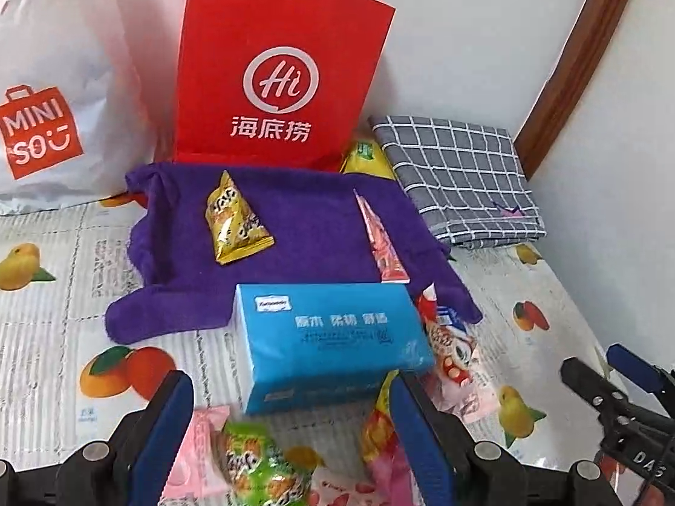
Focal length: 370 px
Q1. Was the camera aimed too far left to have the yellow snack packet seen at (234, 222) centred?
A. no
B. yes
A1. A

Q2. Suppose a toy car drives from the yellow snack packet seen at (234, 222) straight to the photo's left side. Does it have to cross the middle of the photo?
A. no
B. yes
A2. A

